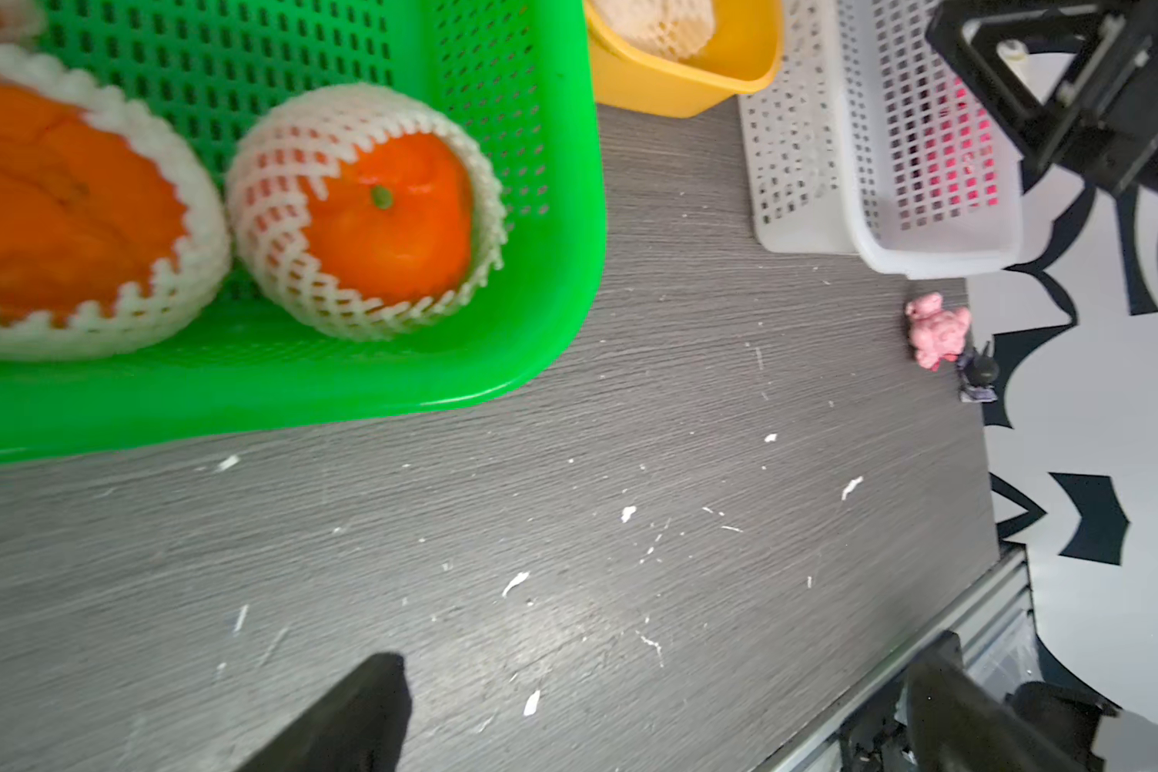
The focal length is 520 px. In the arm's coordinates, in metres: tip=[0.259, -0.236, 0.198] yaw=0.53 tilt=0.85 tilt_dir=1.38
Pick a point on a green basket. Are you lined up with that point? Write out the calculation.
Green basket: pixel (216, 29)
Spot straight below the gripper: (408, 553)
Gap right in the image: about -0.086 m
Gap up in the image: about 0.196 m
Image right, in the arm's axes = (cos(yaw), sin(yaw)) = (cos(0.53), sin(0.53)) = (0.863, 0.506)
Image up, in the arm's axes = (-sin(yaw), cos(yaw)) = (-0.506, 0.863)
Move = gap right * image right + gap up * image up = -0.086 * (0.863, 0.506) + 0.196 * (-0.506, 0.863) = (-0.173, 0.126) m
Target = tip + move = (0.259, -0.236) + (-0.173, 0.126) = (0.086, -0.110) m
Distance to move = sqrt((-0.173)^2 + 0.126^2) = 0.214 m
Lined up (within 0.02 m)? 0.214 >= 0.02, so no
